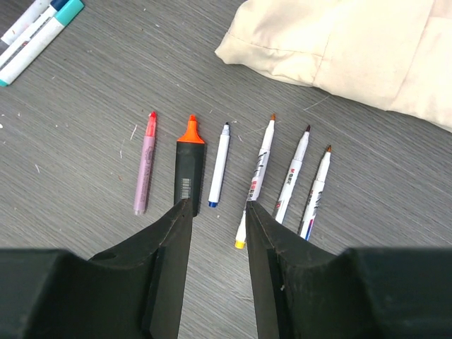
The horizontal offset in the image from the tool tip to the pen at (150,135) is 7.0 centimeters to the left.
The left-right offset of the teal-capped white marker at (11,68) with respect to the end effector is 21.7 centimeters to the left.
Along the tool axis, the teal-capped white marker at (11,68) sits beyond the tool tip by 18.4 centimeters.
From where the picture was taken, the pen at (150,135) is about 27.6 centimeters away.
